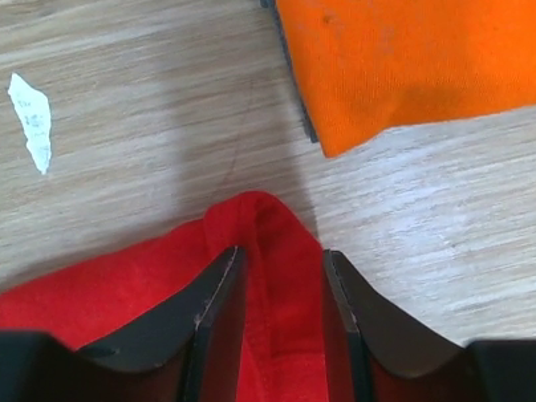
Q: Which direction, right or left, gets the orange t-shirt @ (437, 0) over to the small white scrap @ (29, 102)?
A: Left
Q: To reach the small white scrap @ (29, 102) in this image, which way should the orange t-shirt @ (437, 0) go vertically?
A: Down
